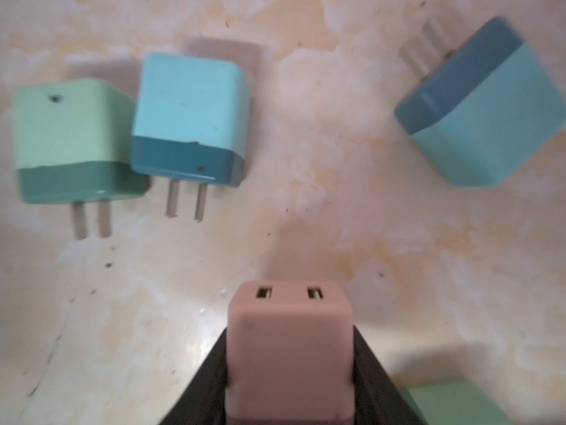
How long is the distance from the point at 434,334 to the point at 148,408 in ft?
0.492

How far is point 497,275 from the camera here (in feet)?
0.367

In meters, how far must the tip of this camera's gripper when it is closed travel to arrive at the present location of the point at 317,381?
0.026

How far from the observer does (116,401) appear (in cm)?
12.8

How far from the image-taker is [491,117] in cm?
8.3

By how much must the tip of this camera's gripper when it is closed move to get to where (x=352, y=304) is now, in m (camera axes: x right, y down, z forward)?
(0.034, -0.007, 0.021)

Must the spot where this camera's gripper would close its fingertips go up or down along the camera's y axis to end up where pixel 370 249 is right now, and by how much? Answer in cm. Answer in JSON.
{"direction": "up", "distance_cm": 3.2}

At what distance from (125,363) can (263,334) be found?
0.101 meters

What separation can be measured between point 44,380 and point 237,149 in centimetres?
15.6

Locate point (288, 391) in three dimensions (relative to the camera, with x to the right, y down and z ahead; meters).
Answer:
(0.002, 0.049, 0.071)

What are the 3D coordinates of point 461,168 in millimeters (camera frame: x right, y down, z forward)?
(71, -17, 93)

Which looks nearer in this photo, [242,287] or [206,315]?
[242,287]

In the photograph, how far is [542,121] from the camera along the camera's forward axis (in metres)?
0.084

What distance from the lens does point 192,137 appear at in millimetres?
89

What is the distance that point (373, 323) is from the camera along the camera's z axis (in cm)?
11.6

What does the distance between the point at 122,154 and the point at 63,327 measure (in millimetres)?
96

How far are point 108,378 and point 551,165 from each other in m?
0.240

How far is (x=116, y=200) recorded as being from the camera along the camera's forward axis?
0.121 meters

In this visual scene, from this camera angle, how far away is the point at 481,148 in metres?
0.085

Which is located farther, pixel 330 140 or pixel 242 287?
pixel 330 140

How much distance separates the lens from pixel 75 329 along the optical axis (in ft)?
0.415

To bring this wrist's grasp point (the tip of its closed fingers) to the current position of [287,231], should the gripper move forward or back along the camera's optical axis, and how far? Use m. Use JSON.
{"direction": "forward", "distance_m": 0.021}

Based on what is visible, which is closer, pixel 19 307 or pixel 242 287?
pixel 242 287

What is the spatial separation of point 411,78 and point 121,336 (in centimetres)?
18.8

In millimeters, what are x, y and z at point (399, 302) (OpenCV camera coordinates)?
(56, 40, 115)
